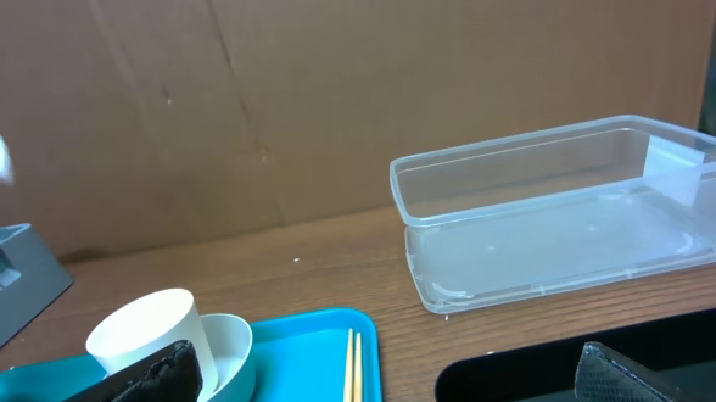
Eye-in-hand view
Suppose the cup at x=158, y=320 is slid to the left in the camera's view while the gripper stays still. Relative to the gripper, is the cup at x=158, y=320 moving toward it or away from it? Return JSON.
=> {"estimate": "away from it"}
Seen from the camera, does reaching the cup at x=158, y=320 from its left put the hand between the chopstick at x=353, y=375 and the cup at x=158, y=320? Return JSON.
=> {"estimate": "no"}
